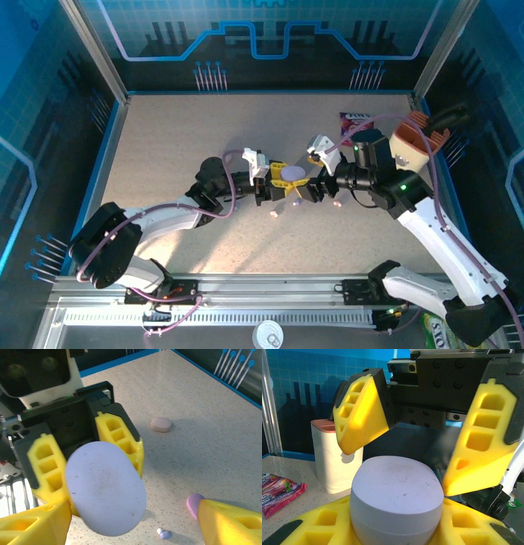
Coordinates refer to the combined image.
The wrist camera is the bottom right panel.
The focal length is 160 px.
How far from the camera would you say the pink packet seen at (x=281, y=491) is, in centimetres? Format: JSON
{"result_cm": 42.7}
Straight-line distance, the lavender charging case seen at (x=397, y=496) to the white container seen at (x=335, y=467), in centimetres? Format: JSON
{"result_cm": 43.1}
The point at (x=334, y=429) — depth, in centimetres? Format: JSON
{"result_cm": 42.5}
